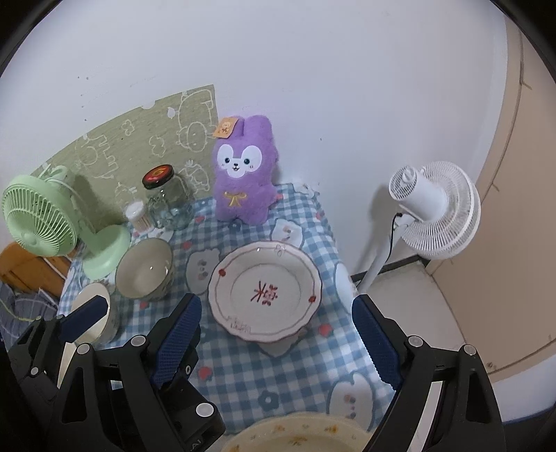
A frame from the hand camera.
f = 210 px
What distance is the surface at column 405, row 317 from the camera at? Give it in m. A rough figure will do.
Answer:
0.95 m
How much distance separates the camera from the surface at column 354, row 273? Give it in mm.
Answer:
1023 mm
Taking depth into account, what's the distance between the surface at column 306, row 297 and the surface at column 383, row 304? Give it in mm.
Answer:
926 mm
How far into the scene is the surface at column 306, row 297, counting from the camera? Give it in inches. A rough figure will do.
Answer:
12 in
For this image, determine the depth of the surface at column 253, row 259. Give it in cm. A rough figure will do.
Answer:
37 cm
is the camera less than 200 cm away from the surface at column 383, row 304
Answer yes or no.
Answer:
Yes
